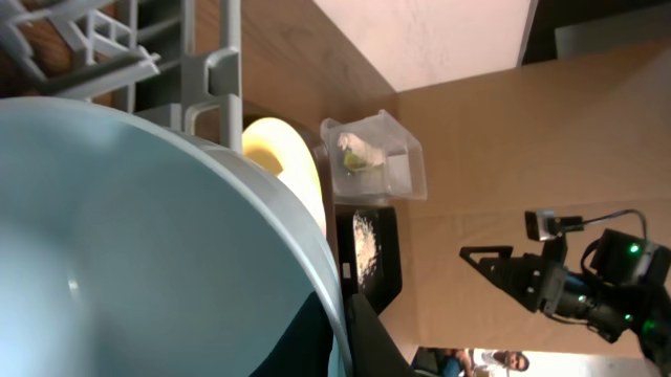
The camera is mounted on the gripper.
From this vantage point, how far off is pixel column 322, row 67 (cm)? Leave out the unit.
58.5
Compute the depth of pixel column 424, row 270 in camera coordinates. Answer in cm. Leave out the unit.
107.2
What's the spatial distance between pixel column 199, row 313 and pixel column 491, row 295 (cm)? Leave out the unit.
103.8
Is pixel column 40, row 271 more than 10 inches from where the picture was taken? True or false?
False
